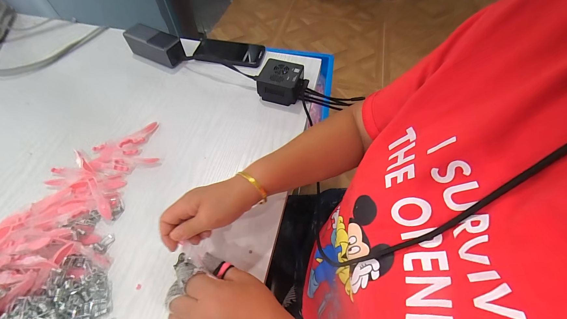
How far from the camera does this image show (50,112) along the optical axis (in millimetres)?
484

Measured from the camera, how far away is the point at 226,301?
244 mm

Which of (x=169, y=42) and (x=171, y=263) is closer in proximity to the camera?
(x=171, y=263)

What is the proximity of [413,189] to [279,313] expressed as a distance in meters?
0.190

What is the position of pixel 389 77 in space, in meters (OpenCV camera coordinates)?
(0.692, -0.531, 1.604)

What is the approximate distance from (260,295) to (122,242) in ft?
0.728

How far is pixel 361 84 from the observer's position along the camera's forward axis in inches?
61.77

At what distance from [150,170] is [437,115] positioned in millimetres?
416

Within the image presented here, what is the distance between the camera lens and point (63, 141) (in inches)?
17.78

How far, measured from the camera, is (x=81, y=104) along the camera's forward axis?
1.623 ft

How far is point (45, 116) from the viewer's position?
18.87 inches

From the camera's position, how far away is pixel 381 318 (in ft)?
0.703

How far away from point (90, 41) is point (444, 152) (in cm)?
78.1

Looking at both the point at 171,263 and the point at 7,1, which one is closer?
the point at 171,263

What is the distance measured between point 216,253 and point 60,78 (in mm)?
525

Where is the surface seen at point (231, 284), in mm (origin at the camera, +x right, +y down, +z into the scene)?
(-55, 132, 259)

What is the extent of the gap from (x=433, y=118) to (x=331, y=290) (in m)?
0.254

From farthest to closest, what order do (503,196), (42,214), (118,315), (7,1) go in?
(7,1) → (42,214) → (118,315) → (503,196)

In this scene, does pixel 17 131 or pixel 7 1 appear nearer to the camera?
pixel 17 131

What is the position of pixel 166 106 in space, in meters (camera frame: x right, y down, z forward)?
(-0.235, -0.105, 0.494)

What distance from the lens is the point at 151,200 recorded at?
391 millimetres

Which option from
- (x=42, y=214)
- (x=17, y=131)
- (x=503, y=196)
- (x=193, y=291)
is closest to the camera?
(x=503, y=196)

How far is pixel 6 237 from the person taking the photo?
34.5 cm
